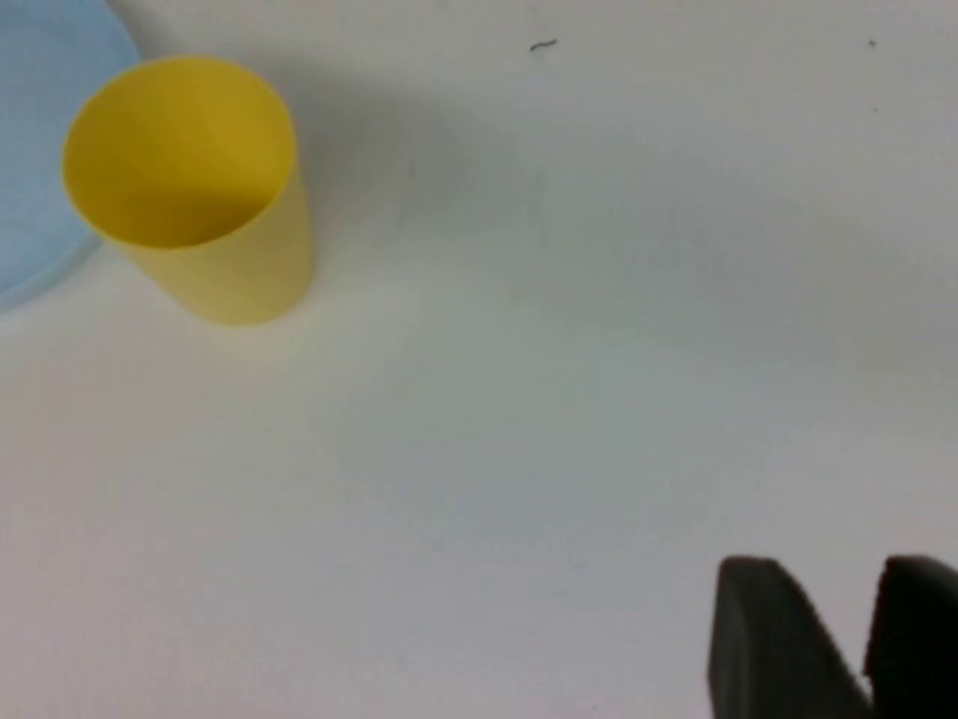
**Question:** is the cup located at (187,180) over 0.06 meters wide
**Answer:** Yes

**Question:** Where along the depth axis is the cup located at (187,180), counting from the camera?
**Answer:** ~37.0 centimeters

